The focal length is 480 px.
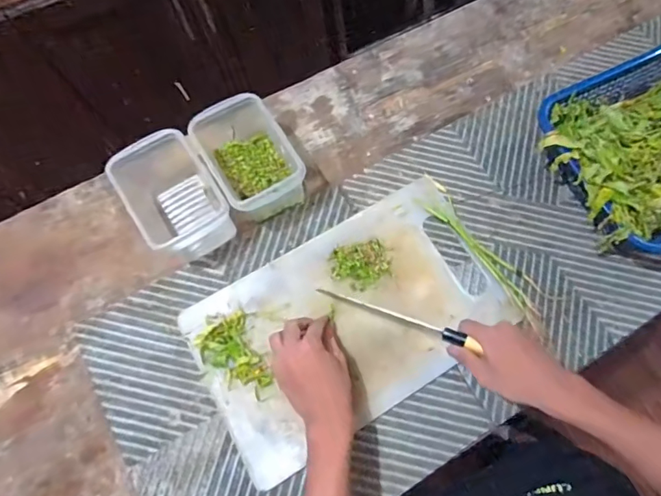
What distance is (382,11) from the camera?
4.447ft

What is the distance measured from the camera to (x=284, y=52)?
1297 mm

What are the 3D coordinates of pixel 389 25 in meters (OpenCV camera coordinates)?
(0.182, -0.658, 1.378)

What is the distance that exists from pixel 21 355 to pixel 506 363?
24.94 inches

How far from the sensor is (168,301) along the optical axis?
68.5 cm

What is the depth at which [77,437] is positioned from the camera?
25.63 inches

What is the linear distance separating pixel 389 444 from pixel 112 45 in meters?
1.123

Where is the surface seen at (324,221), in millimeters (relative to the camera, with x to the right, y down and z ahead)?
(-4, -38, 699)

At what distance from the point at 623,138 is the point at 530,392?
0.398m

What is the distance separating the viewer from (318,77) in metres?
0.791

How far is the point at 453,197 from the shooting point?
0.680 meters

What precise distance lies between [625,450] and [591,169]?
0.332 meters

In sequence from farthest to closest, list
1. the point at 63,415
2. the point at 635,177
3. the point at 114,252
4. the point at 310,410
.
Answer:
the point at 114,252, the point at 63,415, the point at 635,177, the point at 310,410

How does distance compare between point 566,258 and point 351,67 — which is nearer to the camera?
point 566,258

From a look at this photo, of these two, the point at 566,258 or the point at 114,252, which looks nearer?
the point at 566,258

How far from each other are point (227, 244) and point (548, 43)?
0.626 metres

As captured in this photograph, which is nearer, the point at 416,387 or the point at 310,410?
the point at 310,410

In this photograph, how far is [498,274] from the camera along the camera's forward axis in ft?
2.073

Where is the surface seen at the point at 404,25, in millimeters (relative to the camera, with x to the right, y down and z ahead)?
(227, -666, 1394)

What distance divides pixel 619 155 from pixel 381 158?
0.336 metres

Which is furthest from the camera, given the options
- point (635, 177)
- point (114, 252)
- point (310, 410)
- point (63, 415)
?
point (114, 252)

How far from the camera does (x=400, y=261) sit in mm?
657

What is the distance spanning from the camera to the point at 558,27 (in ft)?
2.516
